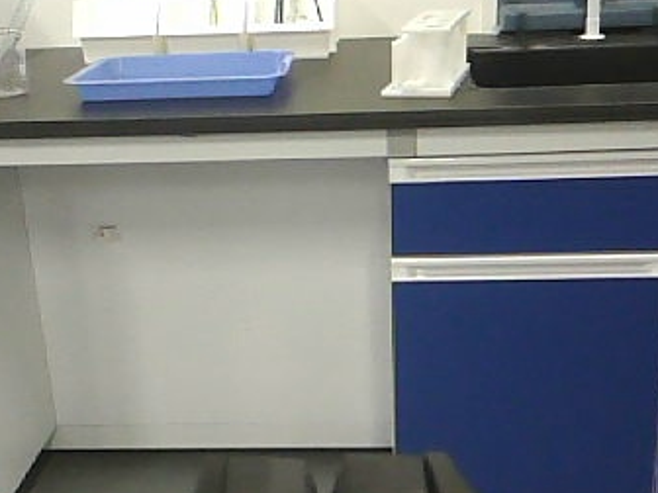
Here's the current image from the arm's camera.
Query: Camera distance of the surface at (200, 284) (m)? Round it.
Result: 1.76 m.
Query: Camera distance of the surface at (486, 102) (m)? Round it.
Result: 1.30 m.
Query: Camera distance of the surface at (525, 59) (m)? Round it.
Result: 1.72 m.
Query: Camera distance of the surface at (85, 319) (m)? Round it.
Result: 1.80 m.
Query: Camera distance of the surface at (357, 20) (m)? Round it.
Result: 1.94 m.
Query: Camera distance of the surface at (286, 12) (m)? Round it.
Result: 1.75 m.
